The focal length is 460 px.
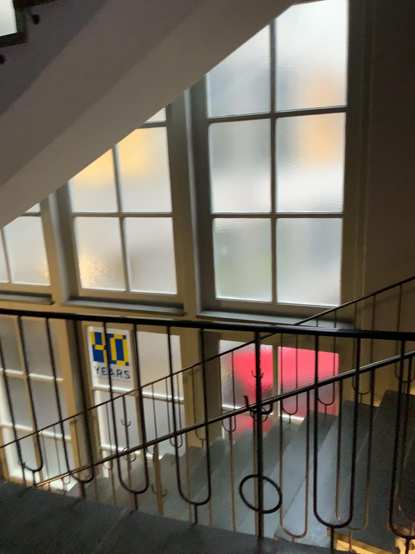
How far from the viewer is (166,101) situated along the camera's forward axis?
135 inches

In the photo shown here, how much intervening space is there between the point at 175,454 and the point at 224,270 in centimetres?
257

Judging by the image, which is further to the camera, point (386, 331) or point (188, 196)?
point (188, 196)

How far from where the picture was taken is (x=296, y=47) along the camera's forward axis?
12.7 ft

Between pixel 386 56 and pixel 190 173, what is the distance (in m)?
1.87

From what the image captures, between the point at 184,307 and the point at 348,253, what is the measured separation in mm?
1690

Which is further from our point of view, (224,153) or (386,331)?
(224,153)

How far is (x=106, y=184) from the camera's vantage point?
4.82m

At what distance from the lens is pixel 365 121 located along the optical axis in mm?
3613

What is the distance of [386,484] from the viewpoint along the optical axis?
2.59 m

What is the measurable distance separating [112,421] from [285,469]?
5.00ft

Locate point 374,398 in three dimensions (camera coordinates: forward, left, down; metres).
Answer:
(3.54, -1.29, 0.98)

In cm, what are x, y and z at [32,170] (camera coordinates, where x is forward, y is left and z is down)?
(335, 127, -73)

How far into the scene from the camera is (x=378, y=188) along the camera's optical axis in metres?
3.62

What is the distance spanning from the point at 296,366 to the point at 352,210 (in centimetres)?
152

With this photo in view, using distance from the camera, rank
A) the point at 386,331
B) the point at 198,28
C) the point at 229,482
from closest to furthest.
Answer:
1. the point at 229,482
2. the point at 198,28
3. the point at 386,331

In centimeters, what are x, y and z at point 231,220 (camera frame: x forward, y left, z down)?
(441, -24, -48)

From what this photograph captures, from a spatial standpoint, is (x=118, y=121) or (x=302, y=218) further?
(x=302, y=218)

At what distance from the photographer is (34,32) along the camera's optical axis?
2465 millimetres

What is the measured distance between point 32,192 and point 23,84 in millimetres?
1279

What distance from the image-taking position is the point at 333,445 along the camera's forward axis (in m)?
3.12

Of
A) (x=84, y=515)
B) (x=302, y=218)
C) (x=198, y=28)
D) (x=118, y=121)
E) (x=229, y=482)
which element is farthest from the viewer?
(x=302, y=218)

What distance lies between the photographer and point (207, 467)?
196 centimetres
